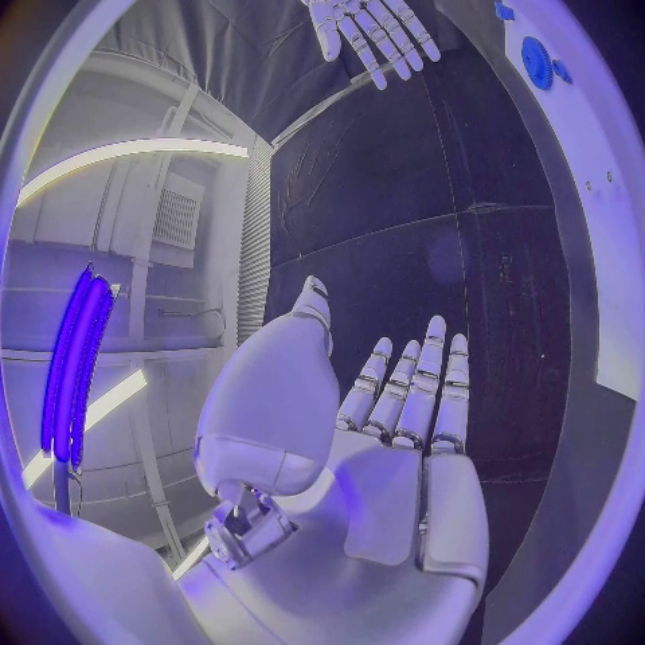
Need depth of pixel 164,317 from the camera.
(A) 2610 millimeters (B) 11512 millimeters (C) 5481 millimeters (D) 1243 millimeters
(D) 1243 millimeters
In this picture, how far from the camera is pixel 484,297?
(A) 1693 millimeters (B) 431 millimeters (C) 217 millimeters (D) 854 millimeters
(B) 431 millimeters
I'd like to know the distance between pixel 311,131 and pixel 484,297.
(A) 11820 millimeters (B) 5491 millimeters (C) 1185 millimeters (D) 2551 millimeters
(C) 1185 millimeters
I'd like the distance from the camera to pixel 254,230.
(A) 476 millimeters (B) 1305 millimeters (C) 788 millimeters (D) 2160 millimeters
(B) 1305 millimeters
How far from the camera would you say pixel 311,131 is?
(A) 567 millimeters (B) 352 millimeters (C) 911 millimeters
(C) 911 millimeters
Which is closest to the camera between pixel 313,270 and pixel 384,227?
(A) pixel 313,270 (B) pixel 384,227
(B) pixel 384,227
